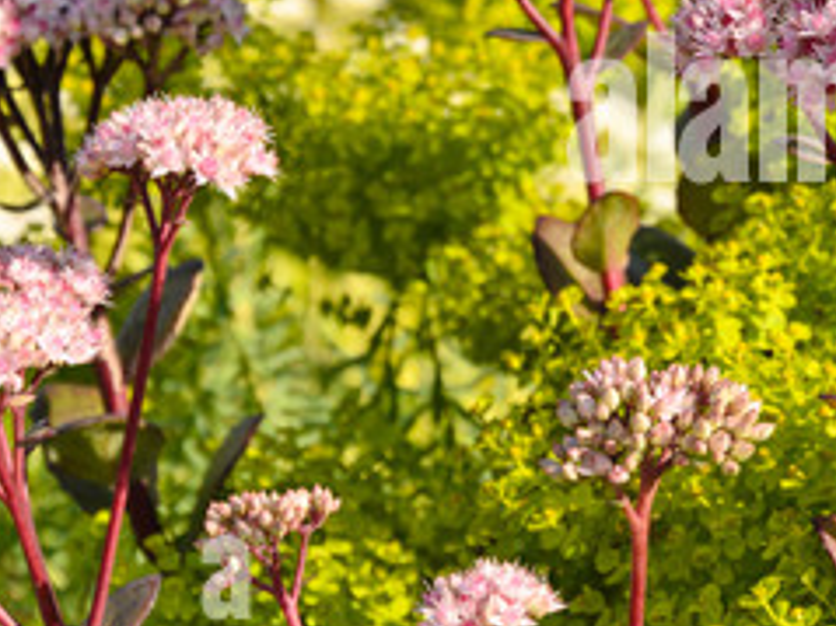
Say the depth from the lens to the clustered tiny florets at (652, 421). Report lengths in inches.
26.1 in
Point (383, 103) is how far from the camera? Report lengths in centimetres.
95.3 cm
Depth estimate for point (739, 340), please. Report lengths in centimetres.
76.7 cm
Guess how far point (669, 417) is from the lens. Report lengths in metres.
0.664 m
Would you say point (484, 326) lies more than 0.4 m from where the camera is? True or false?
true
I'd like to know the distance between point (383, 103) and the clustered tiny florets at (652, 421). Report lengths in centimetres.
32.1 cm
